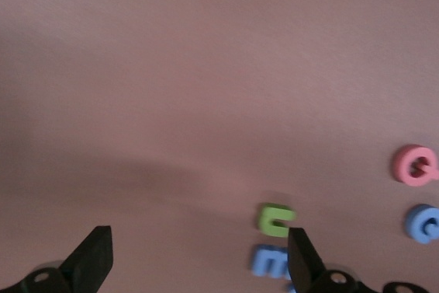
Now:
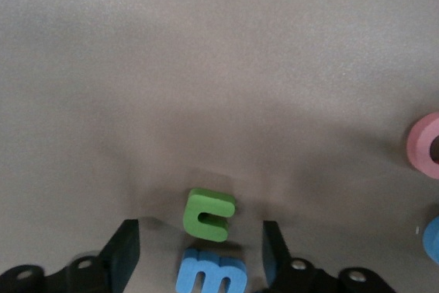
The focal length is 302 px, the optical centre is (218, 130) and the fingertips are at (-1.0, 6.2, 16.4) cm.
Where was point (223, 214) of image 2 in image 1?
[287, 218]
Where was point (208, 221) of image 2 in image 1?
[276, 224]
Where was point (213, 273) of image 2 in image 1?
[278, 259]
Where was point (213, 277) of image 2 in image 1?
[278, 261]
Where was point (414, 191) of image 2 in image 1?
[398, 193]
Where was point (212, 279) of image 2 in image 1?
[277, 263]
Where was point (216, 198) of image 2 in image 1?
[282, 209]
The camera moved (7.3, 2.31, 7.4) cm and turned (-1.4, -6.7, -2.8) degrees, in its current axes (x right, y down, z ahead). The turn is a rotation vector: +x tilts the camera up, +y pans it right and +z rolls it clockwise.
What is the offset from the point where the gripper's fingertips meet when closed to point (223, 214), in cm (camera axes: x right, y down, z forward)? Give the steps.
Same point in image 1: (287, 218)
Lens distortion: small
With the camera's turn undone = (287, 218) rotated by (1.4, 6.7, 2.8) degrees = (320, 217)
Parallax in x = 320 - 223 = 97 px
Pixels from centre = 320 - 218 = 102 px
Depth = (focal length · move right - pixels from centre · move ahead) / parallax = (302 · 7.3 - 102 · 7.4) / 97 = (2204.6 - 754.8) / 97 = 1449.8 / 97 = 14.9 cm
Right of the camera = (x - centre x) · depth / focal length = (223 - 218) · 14.9 / 302 = 0.2 cm
Down from the camera = (y - centre y) · depth / focal length = (214 - 130) · 14.9 / 302 = 4.1 cm
From the fingertips = (right, down, depth) - fingertips = (0.2, 4.1, 14.9) - (-1.0, 6.2, 16.4) = (1.2, -2.1, -1.5) cm
Between the fingers? no
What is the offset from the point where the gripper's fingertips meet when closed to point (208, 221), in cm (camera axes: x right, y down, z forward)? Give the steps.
Same point in image 1: (276, 224)
Lens distortion: small
With the camera's turn undone = (276, 224) rotated by (1.4, 6.7, 2.8) degrees = (308, 222)
Parallax in x = 308 - 208 = 100 px
Pixels from centre = 308 - 218 = 90 px
Depth = (focal length · move right - pixels from centre · move ahead) / parallax = (302 · 7.3 - 90 · 7.4) / 100 = (2204.6 - 666) / 100 = 1538.6 / 100 = 15.4 cm
Right of the camera = (x - centre x) · depth / focal length = (208 - 218) · 15.4 / 302 = -0.5 cm
Down from the camera = (y - centre y) · depth / focal length = (221 - 130) · 15.4 / 302 = 4.6 cm
From the fingertips = (right, down, depth) - fingertips = (-0.5, 4.6, 15.4) - (-1.0, 6.2, 16.4) = (0.5, -1.6, -1.0) cm
Between the fingers? maybe
